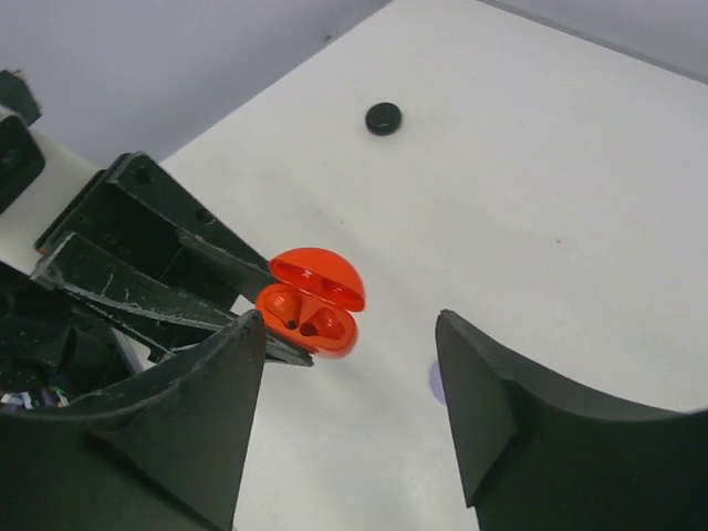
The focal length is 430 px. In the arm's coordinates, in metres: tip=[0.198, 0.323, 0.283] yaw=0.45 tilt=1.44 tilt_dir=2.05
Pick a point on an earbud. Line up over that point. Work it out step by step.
Earbud: pixel (283, 303)
Where the gripper would land: (414, 447)
Offset right in the picture ≈ -0.037 m
Offset up in the picture ≈ 0.023 m
Picture right, in the arm's axes = (cos(yaw), sin(yaw)) = (cos(0.45), sin(0.45)) = (0.900, 0.435)
Picture up, in the arm's axes = (-sin(yaw), cos(yaw)) = (-0.435, 0.900)
Move = offset right × picture right + offset up × picture up = -0.037 × (0.900, 0.435) + 0.023 × (-0.435, 0.900) = (-0.043, 0.005) m
Goal = tip + move = (0.198, 0.323) + (-0.043, 0.005) = (0.155, 0.328) m
Length of the move = √((-0.043)² + 0.005²) = 0.043 m
Lined up before the move (within 0.02 m)? 0.043 ≥ 0.02, so no
